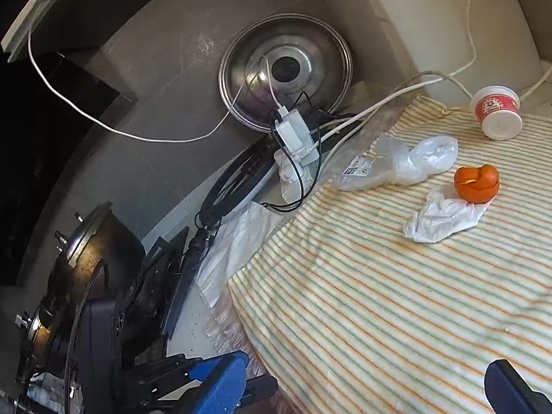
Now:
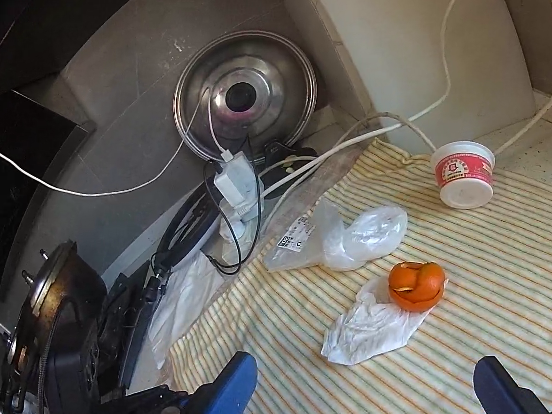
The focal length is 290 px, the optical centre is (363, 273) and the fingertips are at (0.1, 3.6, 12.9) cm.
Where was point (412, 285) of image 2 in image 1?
[476, 177]
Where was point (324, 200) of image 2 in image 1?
[383, 138]
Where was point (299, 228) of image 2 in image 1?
[360, 161]
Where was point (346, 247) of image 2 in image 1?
[414, 162]
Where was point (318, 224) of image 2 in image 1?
[383, 152]
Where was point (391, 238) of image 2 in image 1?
[449, 156]
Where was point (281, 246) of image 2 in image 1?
[346, 174]
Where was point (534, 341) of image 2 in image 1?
out of view
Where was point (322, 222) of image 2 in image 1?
[387, 149]
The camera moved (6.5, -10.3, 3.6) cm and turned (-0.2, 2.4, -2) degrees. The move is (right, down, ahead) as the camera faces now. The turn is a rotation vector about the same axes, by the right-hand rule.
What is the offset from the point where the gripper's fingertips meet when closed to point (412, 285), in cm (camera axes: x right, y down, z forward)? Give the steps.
Same point in image 1: (476, 177)
Lens distortion: too large to triangulate
Depth by eye ≈ 23.3 cm
Right of the camera = (x − centre x) × depth ÷ focal length = (412 − 363) × 23.3 ÷ 290 = 3.9 cm
Down from the camera = (y − centre y) × depth ÷ focal length = (285 − 273) × 23.3 ÷ 290 = 1.0 cm
Offset = (right, down, depth) − fingertips = (3.9, 1.0, 23.3) − (0.1, 3.6, 12.9) = (3.8, -2.6, 10.4) cm
Would the fingertips close on that exact spot? no
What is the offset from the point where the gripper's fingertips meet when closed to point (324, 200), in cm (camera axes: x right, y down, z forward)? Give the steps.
Same point in image 1: (383, 138)
Lens distortion: too large to triangulate
Depth by eye ≈ 33.1 cm
Right of the camera ≈ -4.6 cm
Down from the camera ≈ -8.6 cm
Offset = (right, down, depth) − fingertips = (-4.6, -8.6, 33.1) − (0.1, 3.6, 12.9) = (-4.7, -12.2, 20.2) cm
Would the fingertips close on that exact spot? no
